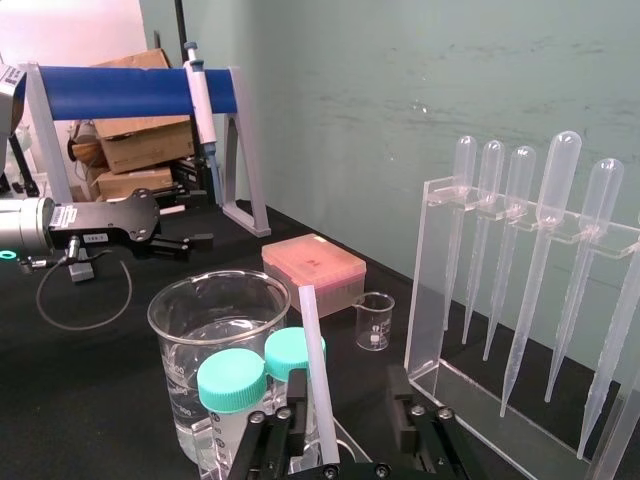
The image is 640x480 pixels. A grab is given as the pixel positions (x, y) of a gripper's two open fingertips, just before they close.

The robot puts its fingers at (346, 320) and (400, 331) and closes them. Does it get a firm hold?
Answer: Yes

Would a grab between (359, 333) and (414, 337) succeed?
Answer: No

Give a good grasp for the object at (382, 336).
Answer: [[343, 323], [402, 327]]

